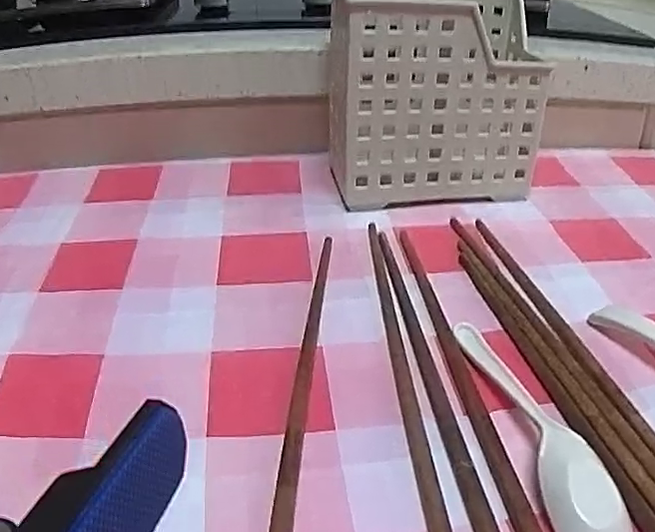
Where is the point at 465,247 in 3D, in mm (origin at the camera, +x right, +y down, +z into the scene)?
(87, -12, 382)

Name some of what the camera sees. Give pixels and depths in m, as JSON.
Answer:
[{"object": "checkered worktop", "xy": [95, 295], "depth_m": 0.344}, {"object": "wooden chopsticks", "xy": [435, 391], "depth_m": 0.274}, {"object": "perforated holder", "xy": [434, 96], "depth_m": 0.390}]

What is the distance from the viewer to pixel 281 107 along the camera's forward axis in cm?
48.4

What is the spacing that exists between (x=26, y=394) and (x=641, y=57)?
55.3 centimetres

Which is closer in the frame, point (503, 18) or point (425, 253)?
point (425, 253)

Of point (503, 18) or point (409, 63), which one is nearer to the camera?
point (409, 63)

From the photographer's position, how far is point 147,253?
383mm

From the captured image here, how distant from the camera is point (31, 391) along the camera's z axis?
0.275 meters

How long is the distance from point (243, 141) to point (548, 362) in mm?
317

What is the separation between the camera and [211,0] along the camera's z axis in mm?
520

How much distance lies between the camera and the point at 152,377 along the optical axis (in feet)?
0.944

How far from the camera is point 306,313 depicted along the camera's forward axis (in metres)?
0.331

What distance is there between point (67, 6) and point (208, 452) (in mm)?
560

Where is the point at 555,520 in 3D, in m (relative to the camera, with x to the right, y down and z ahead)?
(0.081, 0.096, 0.204)

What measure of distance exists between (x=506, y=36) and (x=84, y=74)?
331 millimetres

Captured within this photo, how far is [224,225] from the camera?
16.32 inches

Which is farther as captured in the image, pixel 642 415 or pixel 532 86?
pixel 532 86

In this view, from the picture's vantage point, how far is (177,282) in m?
0.355
